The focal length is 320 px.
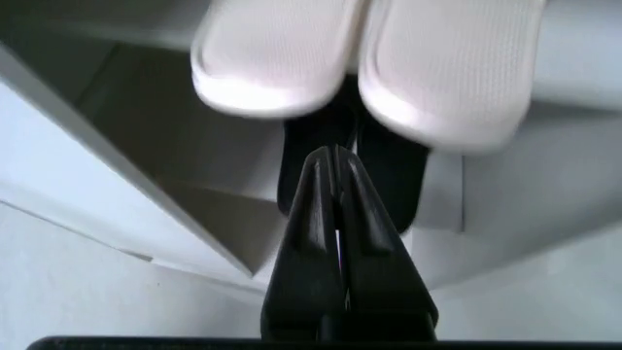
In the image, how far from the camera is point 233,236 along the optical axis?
1.884 ft

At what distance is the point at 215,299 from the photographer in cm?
62.5

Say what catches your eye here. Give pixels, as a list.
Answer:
- black slippers (397, 180)

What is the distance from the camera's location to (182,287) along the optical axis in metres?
0.65
